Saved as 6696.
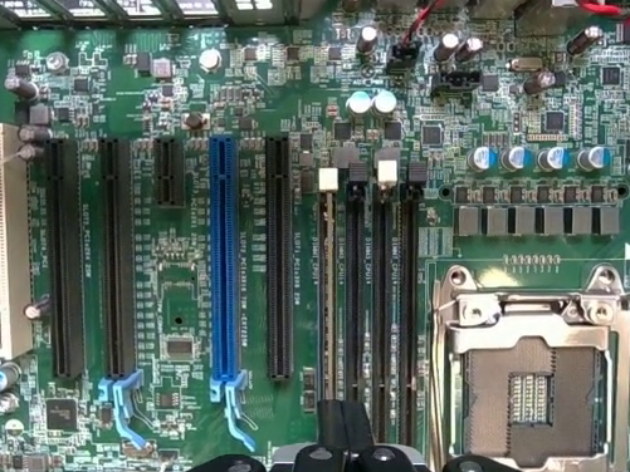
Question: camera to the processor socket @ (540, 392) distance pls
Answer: 19.2 cm

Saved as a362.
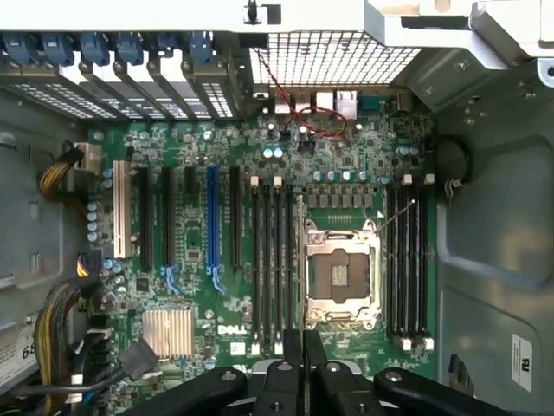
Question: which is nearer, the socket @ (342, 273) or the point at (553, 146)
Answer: The point at (553, 146)

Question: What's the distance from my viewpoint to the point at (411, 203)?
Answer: 31.7 cm

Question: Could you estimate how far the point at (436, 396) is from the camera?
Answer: 9.1 cm

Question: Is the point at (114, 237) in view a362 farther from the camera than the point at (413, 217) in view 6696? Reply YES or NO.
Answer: YES

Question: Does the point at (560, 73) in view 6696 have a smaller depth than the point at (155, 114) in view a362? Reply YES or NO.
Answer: YES

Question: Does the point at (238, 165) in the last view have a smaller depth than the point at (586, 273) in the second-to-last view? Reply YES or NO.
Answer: NO

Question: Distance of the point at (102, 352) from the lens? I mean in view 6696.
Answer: 19.2 cm

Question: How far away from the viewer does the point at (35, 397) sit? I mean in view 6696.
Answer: 19.3 cm

